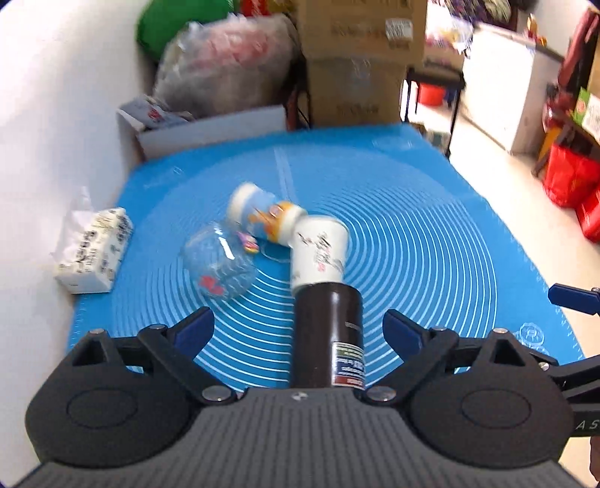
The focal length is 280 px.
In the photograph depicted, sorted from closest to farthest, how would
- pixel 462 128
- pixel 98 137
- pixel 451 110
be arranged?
pixel 98 137 → pixel 462 128 → pixel 451 110

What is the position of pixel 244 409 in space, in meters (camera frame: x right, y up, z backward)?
(-0.013, -0.037, -0.054)

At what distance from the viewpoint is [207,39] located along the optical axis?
1.638 ft

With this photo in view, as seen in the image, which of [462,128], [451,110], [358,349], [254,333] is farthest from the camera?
[451,110]

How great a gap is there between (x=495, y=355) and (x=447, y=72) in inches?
31.40

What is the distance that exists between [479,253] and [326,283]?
0.24 meters

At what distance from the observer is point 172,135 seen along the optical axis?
1.849 ft

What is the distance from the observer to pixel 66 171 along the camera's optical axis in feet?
1.08

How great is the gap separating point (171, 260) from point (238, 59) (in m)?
0.47

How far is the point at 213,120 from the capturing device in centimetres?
55.2

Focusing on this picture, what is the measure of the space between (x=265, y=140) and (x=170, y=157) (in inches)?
8.99

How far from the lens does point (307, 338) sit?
22.0 centimetres

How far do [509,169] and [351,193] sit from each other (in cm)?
152.7

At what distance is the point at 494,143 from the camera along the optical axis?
59.69 inches

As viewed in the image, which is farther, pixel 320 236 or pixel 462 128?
pixel 462 128

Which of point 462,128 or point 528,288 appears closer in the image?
point 528,288

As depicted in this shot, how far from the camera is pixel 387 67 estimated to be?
54.7 cm

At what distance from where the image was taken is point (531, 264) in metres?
0.31

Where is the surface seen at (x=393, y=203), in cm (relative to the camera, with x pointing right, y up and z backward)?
(14.4, 6.6, -41.3)

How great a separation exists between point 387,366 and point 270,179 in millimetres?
353

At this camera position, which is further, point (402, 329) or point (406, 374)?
point (402, 329)

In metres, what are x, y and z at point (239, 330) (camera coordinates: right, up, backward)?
(-0.066, -0.090, -0.288)

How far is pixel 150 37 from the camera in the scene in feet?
1.69
